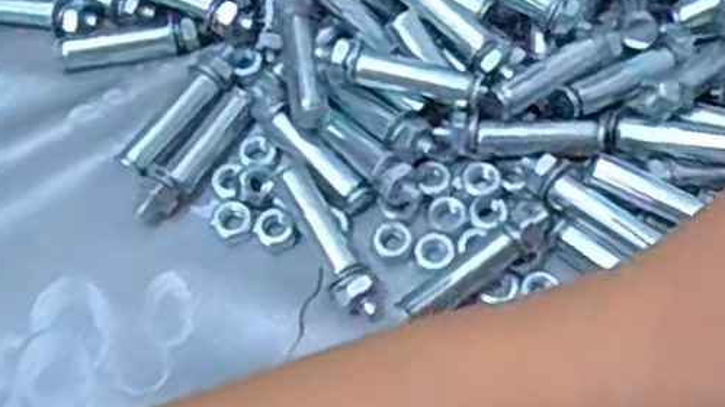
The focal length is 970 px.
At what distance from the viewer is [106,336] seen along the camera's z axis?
0.31m

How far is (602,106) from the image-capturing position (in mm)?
321

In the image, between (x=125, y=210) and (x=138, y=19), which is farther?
(x=138, y=19)

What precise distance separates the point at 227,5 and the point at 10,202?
0.10m

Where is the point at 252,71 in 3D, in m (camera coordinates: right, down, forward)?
(-0.039, -0.047, 0.347)

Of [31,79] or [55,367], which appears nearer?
[55,367]

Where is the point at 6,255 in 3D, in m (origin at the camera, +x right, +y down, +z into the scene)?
(-0.113, 0.016, 0.320)

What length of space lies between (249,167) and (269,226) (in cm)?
2.3

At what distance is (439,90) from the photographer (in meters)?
0.33

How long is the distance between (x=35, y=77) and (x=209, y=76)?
0.207 ft

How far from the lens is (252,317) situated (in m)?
0.31

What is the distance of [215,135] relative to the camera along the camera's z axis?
33.6cm

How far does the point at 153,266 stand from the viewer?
31.8cm

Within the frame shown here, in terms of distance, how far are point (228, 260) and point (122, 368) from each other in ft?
0.15

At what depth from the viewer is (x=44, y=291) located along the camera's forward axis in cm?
31.5

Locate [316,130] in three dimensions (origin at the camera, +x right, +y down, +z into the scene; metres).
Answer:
(-0.016, -0.025, 0.331)

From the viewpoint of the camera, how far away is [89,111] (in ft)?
1.12

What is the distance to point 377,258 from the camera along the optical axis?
31.4cm

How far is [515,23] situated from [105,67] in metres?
0.15

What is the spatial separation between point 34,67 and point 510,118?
172 mm
